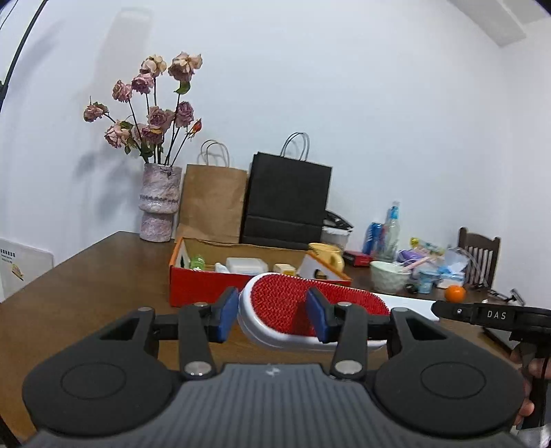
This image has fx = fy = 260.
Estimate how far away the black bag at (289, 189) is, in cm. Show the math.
Physical size ≈ 25.9 cm
Endpoints: (248, 184), (327, 195)
Size in pixels = √((327 − 248)² + (195 − 184)²) = 80 px
Depth = focal length × physical size ÷ size in pixels = 260 × 25.9 ÷ 80 = 84.2 cm
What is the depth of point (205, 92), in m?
0.798
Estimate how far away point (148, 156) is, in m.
0.699
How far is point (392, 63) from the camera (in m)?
0.901
